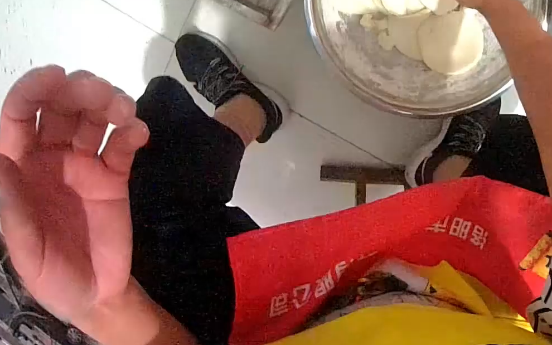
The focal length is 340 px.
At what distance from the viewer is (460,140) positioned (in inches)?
21.13

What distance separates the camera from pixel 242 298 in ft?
1.080

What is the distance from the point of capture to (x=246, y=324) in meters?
0.332

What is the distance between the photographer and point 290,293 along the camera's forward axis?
1.222ft

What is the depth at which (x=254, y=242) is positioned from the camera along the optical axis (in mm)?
353

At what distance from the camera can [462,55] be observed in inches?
20.68

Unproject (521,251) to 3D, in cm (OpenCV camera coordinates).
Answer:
(27.2, 10.3, 31.1)

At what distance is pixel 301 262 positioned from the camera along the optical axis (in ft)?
1.232

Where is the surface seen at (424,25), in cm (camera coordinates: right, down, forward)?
(24.4, -24.8, 49.8)

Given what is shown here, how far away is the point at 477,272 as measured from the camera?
37.0 centimetres

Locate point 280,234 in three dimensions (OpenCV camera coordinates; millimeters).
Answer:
(3, 67, 369)

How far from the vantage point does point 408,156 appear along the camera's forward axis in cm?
64.8
